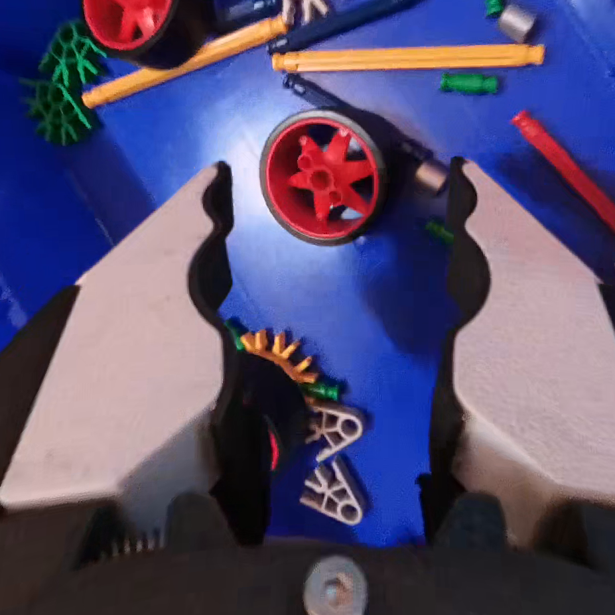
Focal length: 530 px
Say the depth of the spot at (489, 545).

5.9 cm

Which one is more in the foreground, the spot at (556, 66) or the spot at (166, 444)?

The spot at (166, 444)

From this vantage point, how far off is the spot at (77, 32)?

19.1 cm

